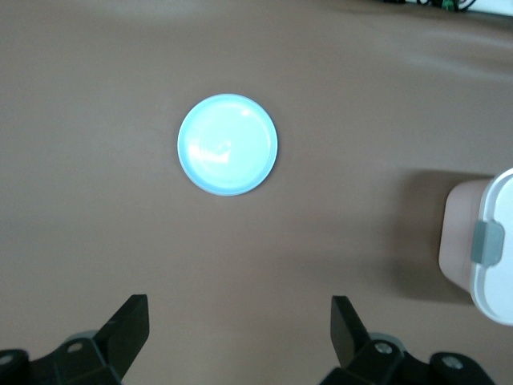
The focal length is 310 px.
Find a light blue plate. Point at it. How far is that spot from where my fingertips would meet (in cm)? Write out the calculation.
Where the fingertips would meet: at (239, 313), depth: about 16.4 cm
Light blue plate: at (227, 136), depth: about 58.8 cm
Ahead = object depth - fingertip depth = 58.8 - 16.4 = 42.4 cm
Right of the fingertips: about -5.0 cm
Down from the fingertips: about -17.4 cm
Distance = sqrt(ahead^2 + right^2 + down^2) = sqrt(42.4^2 + (-5.0)^2 + (-17.4)^2) = 46.1 cm
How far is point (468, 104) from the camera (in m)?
0.589
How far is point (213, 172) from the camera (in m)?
0.591
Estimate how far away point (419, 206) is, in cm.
59.9
